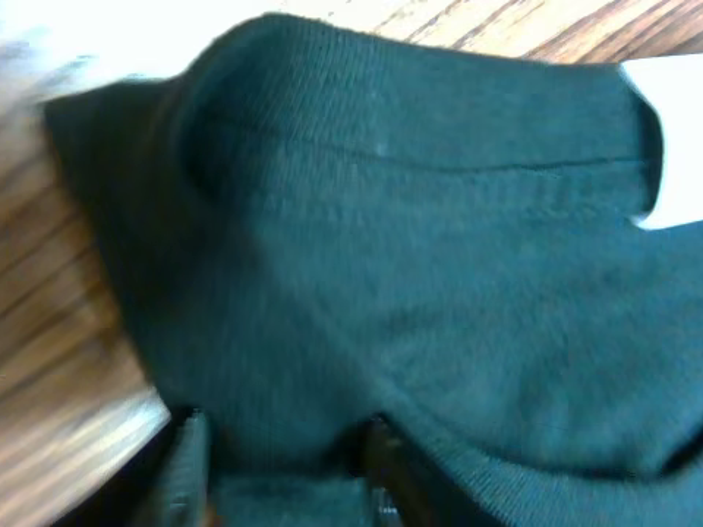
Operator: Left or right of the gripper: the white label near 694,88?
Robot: right
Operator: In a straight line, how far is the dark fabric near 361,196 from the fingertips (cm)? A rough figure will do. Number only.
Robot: 5
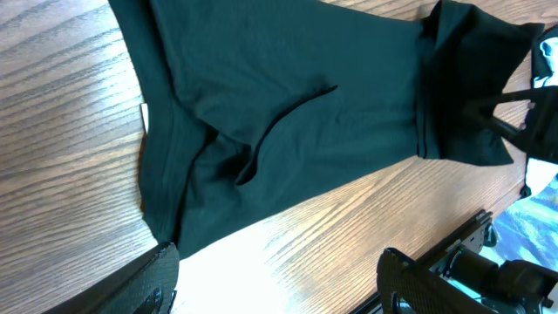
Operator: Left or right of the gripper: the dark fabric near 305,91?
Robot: right
